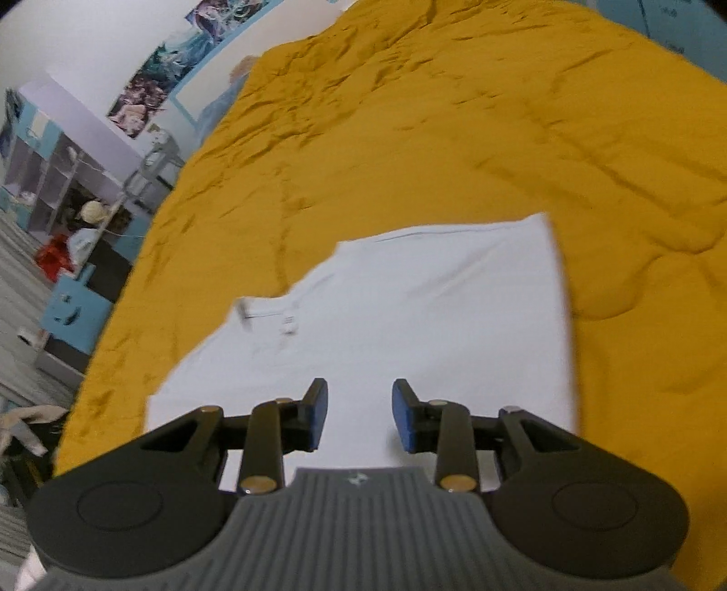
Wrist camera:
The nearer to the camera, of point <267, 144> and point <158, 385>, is point <158, 385>.
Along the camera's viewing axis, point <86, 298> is 59 inches out.
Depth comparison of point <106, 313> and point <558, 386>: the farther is point <106, 313>.
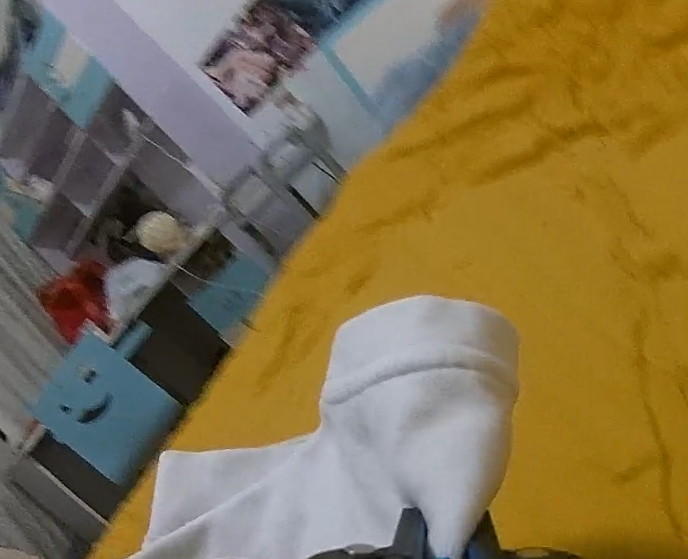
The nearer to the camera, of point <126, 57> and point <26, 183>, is point <126, 57>.
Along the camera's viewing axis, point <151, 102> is 78 inches out.
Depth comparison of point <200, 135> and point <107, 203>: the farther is point <107, 203>.
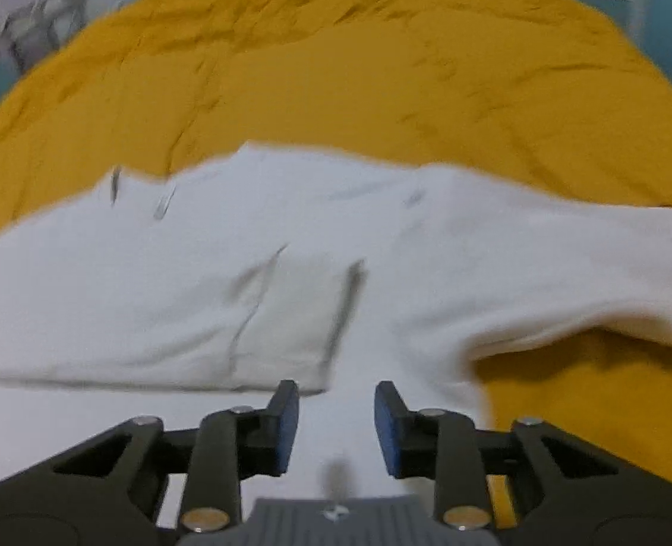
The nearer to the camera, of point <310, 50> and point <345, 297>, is point <345, 297>.
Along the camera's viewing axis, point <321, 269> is 11 inches out.
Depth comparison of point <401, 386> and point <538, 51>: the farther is point <538, 51>.
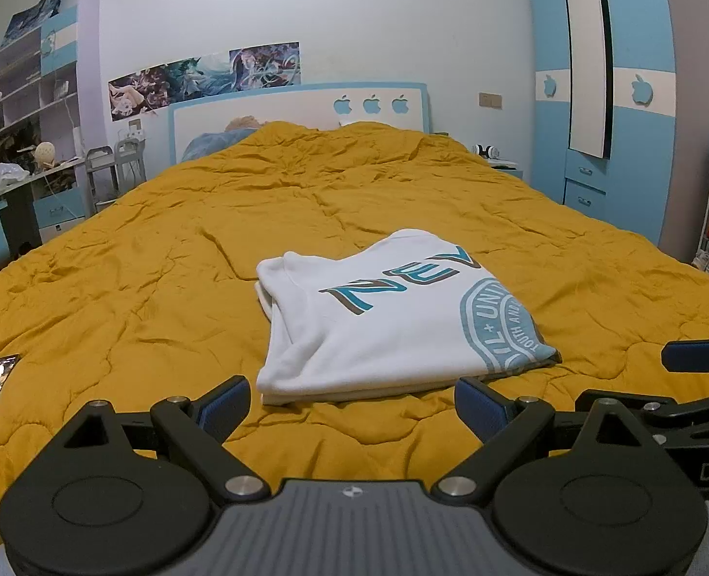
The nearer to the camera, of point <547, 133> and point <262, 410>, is point <262, 410>.
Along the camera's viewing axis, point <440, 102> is 76 inches out.
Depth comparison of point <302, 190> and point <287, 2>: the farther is point <287, 2>.
